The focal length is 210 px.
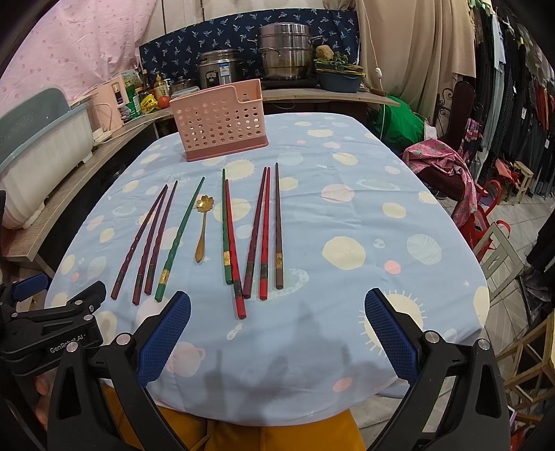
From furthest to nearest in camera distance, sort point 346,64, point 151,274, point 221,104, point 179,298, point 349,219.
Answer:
point 346,64, point 221,104, point 349,219, point 151,274, point 179,298

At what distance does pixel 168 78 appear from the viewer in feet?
3.439

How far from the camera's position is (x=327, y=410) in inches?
4.83

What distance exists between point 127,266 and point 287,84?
3.379ft

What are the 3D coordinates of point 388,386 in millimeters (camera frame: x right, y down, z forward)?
(92, 129, 128)

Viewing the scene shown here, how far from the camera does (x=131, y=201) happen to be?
0.346 meters

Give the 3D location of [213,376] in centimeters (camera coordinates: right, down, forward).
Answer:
(-5.6, 12.2, 14.7)

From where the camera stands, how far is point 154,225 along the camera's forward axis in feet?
0.933

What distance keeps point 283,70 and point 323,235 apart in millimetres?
982

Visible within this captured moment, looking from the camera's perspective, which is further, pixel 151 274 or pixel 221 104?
pixel 221 104

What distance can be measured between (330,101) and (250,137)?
642 millimetres

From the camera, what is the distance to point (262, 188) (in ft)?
1.050

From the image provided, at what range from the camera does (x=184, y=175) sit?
1.247 ft

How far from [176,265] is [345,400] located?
0.737 ft

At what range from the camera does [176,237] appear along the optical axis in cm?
26.0

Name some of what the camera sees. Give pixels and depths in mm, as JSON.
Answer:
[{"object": "blue patterned tablecloth", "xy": [347, 226], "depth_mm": 255}, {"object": "gold flower-bowl spoon", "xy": [202, 228], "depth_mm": 273}, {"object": "pink perforated utensil holder", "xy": [222, 121], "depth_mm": 377}]

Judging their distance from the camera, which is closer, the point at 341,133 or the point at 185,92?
the point at 341,133

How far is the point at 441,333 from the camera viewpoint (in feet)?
0.479
